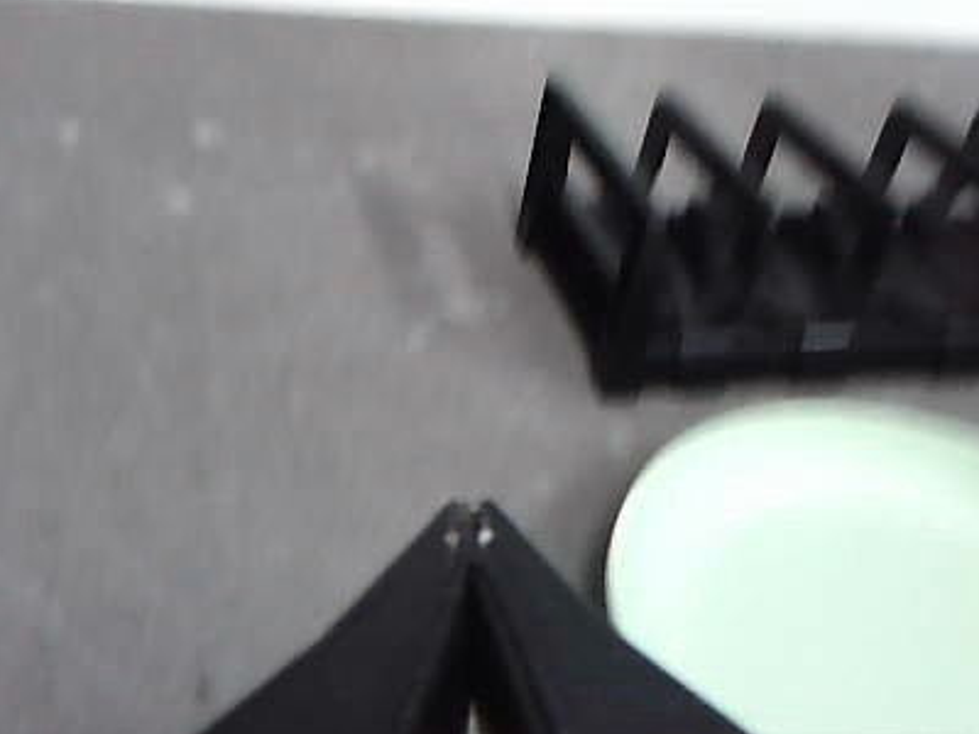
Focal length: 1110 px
In gripper-forward terms, how far away is the green plate seen at column 892, row 607 from the tips? (in metres) Just the number.
Answer: 0.189
The gripper must shift which way to line up with the green plate seen at column 892, row 607, left or right?
Answer: right
